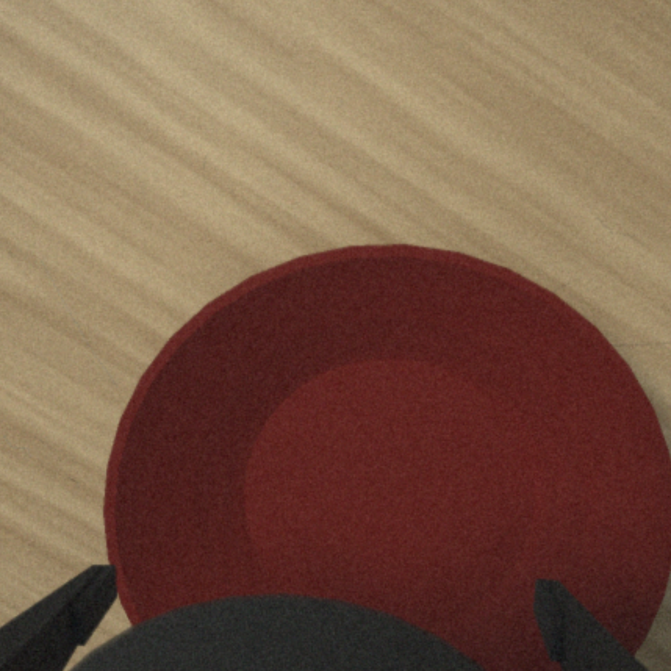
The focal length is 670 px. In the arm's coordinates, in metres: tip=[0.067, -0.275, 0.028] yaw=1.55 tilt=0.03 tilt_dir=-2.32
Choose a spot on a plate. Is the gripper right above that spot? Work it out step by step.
Plate: pixel (398, 459)
Going straight down, the gripper lands at: (348, 474)
Offset right in the picture ≈ 0.014 m
Offset up in the picture ≈ 0.005 m
Picture right, in the arm's axes = (cos(yaw), sin(yaw)) = (cos(1.55), sin(1.55)) = (0.021, 1.000)
Picture up, in the arm's axes = (-sin(yaw), cos(yaw)) = (-1.000, 0.021)
Move = offset right * picture right + offset up * picture up = 0.014 * (0.021, 1.000) + 0.005 * (-1.000, 0.021) = (-0.005, 0.014) m
Goal = tip + move = (0.067, -0.275) + (-0.005, 0.014) = (0.062, -0.261) m
Distance to move = sqrt((-0.005)^2 + 0.014^2) = 0.015 m
Lined up (within 0.02 m)? 0.015 < 0.02, so yes
